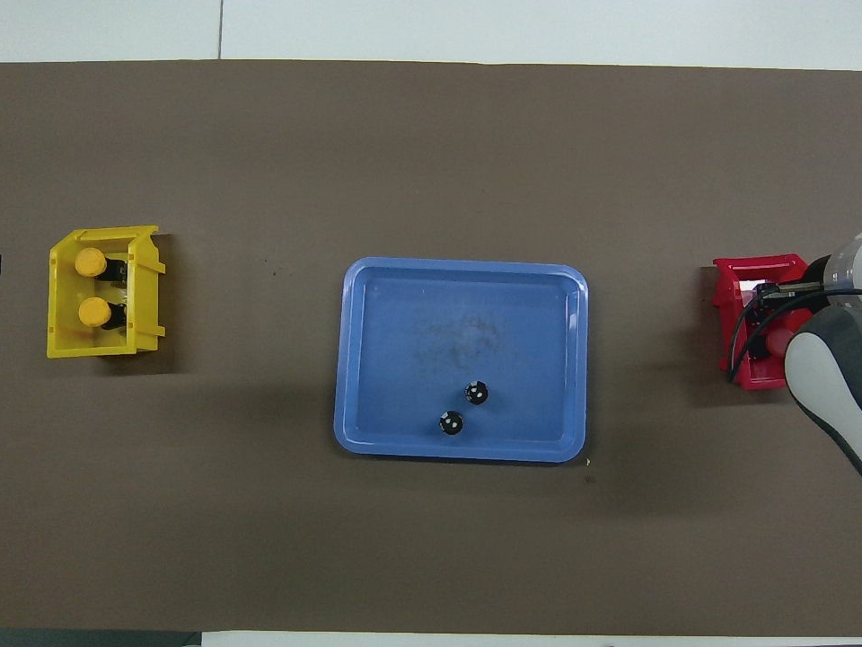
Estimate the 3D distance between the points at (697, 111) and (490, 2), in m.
0.345
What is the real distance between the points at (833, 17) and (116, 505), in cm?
123.4
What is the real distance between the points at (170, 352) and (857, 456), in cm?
80.9
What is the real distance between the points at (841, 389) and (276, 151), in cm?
76.5
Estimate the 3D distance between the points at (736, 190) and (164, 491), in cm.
89.6
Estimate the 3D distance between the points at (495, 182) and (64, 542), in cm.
76.0
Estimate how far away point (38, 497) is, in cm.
83.3
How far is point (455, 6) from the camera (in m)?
0.916
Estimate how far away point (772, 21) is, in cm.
91.1
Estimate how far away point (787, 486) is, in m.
0.833
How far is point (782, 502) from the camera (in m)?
0.830
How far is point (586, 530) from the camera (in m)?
0.823
